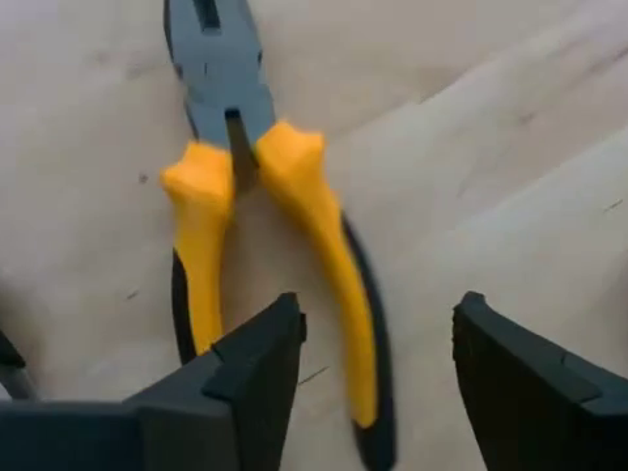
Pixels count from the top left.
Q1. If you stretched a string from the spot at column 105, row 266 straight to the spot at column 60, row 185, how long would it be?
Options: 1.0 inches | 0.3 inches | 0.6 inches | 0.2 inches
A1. 1.0 inches

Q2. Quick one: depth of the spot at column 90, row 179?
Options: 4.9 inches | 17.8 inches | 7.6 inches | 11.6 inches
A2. 4.9 inches

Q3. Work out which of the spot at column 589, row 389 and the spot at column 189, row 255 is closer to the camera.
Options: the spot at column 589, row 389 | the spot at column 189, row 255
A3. the spot at column 589, row 389

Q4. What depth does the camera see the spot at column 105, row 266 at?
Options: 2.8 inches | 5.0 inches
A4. 5.0 inches

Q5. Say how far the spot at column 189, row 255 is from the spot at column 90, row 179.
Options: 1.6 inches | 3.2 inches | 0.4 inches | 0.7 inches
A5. 1.6 inches

